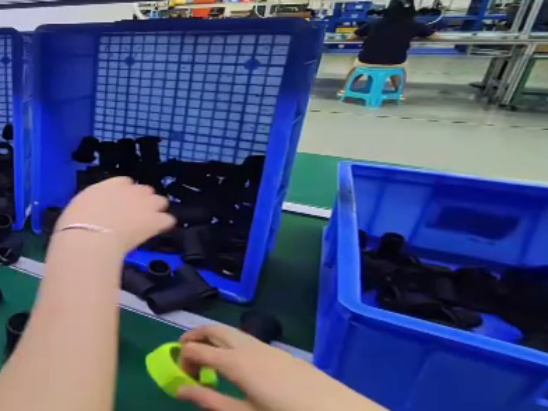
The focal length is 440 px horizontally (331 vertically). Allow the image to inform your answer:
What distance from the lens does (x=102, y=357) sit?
12.63 inches

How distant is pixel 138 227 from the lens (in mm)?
382

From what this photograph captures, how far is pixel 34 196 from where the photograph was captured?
69.5 cm

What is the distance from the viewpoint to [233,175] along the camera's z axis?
784 mm

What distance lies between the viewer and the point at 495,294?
855mm

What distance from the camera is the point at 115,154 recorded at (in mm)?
764

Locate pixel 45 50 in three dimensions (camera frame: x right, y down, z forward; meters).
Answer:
(-0.286, -0.296, 0.582)

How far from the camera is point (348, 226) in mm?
679

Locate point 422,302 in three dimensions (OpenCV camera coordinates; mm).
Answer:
(158, 154, 800)

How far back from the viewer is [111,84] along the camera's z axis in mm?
737

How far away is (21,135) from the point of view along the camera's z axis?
2.102 feet

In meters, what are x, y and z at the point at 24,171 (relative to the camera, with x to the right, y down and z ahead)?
(-0.358, -0.053, 0.668)
